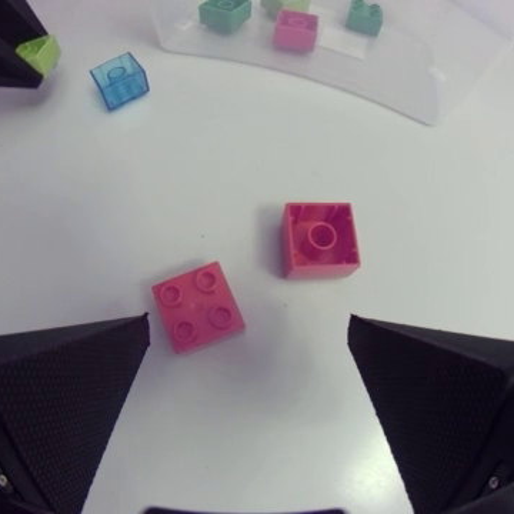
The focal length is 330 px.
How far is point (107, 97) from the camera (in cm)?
18.2
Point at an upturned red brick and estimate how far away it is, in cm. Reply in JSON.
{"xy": [319, 237], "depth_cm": 15.0}
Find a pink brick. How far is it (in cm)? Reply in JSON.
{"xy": [294, 29], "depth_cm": 17.3}
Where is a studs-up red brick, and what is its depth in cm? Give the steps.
Location: (197, 303)
Opposite edges: (183, 273), (211, 343)
Span in pixels = sqrt((211 - 183)^2 + (343 - 273)^2) = 75 px
True span: about 3.2 cm
Depth = focal length * true span / span in pixels = 330 * 3.2 / 75 = 14.1 cm
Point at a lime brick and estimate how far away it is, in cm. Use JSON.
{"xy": [42, 57], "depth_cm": 15.3}
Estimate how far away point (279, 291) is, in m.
0.155
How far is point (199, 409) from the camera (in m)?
0.132
